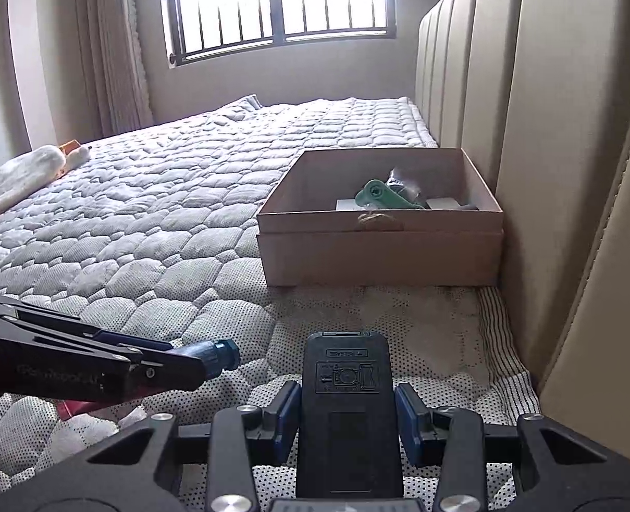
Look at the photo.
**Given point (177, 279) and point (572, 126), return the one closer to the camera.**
point (572, 126)

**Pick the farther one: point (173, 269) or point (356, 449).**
point (173, 269)

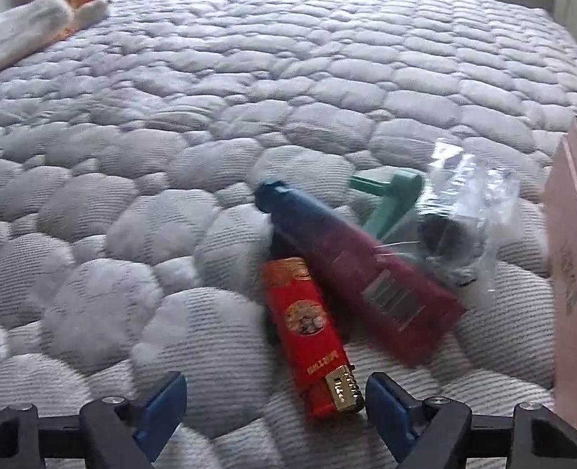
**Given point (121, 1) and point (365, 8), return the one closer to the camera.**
point (365, 8)

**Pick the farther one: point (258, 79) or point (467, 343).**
point (258, 79)

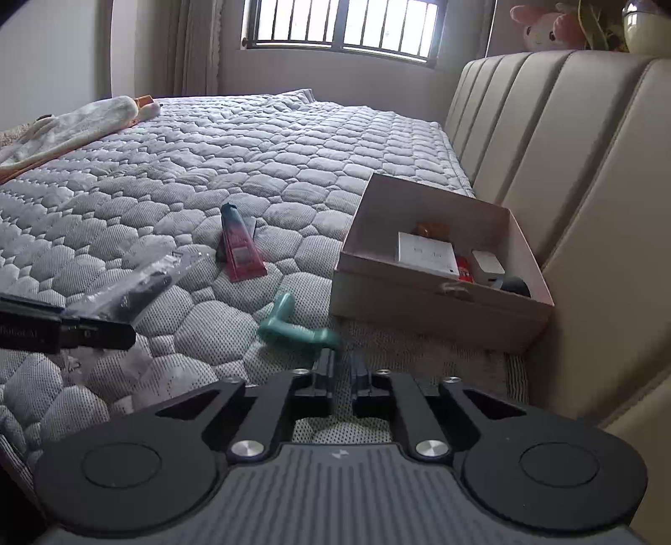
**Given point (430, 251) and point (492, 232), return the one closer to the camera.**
point (430, 251)

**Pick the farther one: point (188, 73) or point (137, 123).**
point (188, 73)

